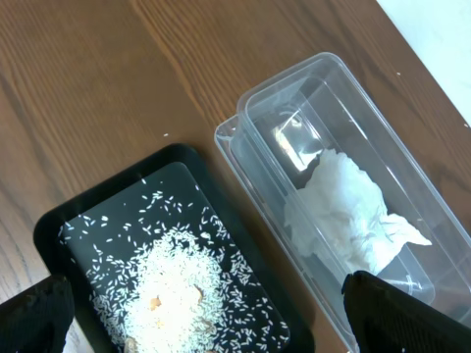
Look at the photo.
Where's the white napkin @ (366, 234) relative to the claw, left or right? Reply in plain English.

To reach the white napkin @ (366, 234), the hand has to go right.

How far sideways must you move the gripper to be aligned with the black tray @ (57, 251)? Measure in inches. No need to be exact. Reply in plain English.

To line the gripper up with the black tray @ (57, 251), it needs to move 6 in left.

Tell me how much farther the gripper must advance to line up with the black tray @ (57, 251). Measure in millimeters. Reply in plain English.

Projected onto the approach axis, the distance from the fingertips to the black tray @ (57, 251) comes to 202 mm.

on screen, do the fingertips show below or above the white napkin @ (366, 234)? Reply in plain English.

The fingertips appear below the white napkin @ (366, 234) in the photo.

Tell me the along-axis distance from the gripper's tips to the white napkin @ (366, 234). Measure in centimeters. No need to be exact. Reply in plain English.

Looking down the gripper's axis, the fingertips are behind the white napkin @ (366, 234) by 23 cm.

